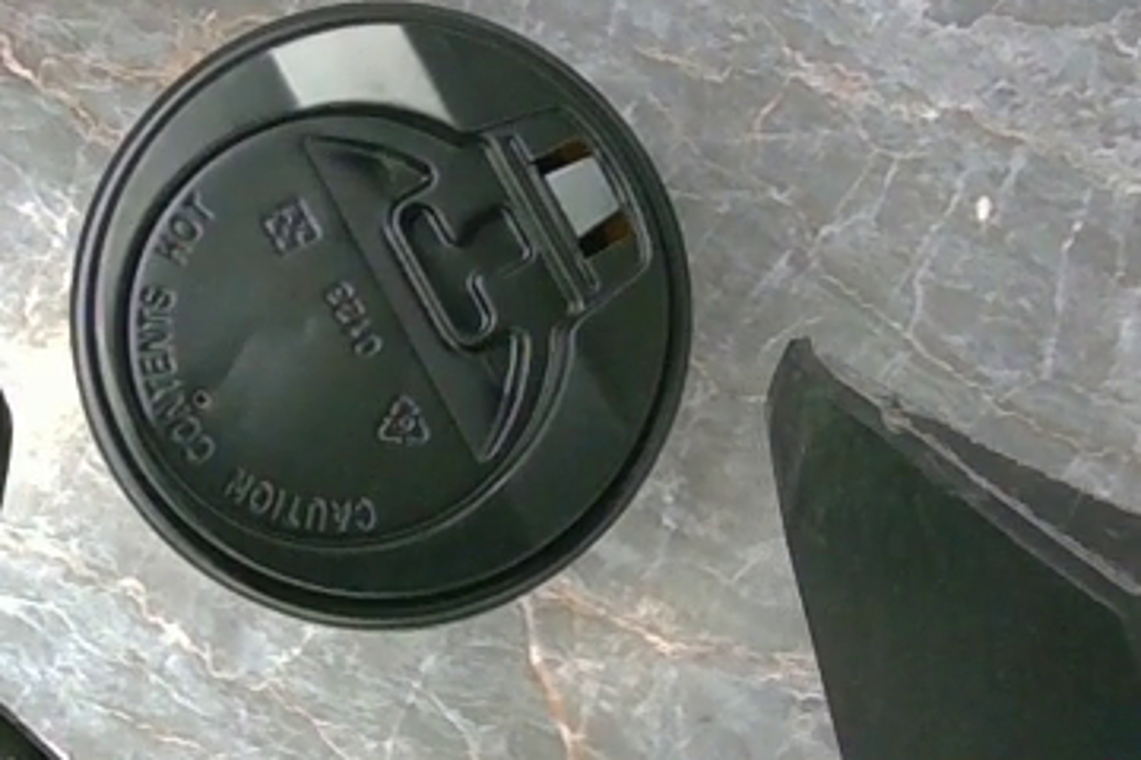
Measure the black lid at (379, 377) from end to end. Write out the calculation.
Actual size ≈ 8.6 cm
Edges: (370, 621), (395, 7)
Apparent size = √((395 − 370)² + (621 − 7)²) = 615 px
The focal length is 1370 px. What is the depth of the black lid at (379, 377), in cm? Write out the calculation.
Distance from the camera = focal length × actual size ÷ apparent size = 1370 × 8.6 ÷ 615 = 19.2 cm
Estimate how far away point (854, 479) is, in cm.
12.1
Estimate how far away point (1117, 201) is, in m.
0.30
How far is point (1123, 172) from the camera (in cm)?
30.0
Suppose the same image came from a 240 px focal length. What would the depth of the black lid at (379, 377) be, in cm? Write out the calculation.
Distance from the camera = focal length × actual size ÷ apparent size = 240 × 8.6 ÷ 615 = 3.4 cm
